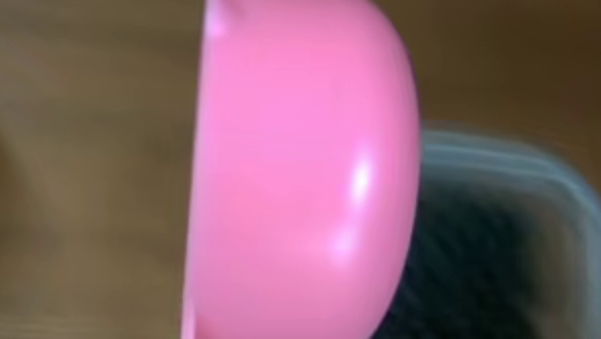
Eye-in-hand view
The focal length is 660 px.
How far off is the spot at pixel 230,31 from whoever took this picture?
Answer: I'd say 3.7 inches.
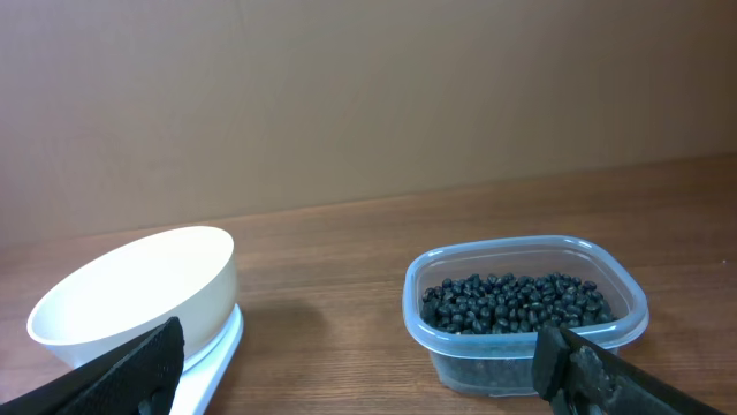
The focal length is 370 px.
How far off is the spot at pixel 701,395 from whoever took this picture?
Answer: I'd say 9.9 inches.
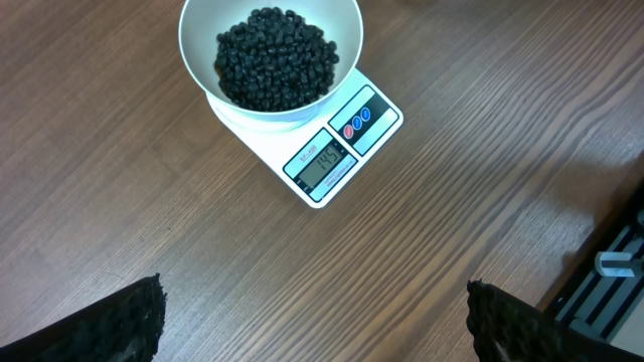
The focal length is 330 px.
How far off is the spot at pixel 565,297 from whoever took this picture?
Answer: I'd say 14.1 inches.
